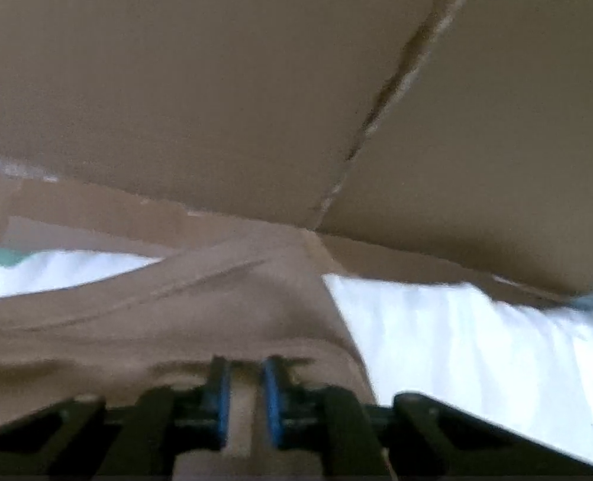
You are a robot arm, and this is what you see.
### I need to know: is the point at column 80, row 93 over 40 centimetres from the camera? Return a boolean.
false

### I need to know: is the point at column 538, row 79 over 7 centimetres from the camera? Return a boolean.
true

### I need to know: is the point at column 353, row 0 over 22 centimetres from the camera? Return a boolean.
false

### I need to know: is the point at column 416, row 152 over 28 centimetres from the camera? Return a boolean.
false

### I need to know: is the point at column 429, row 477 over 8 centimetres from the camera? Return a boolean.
false

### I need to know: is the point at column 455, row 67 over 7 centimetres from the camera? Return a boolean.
true

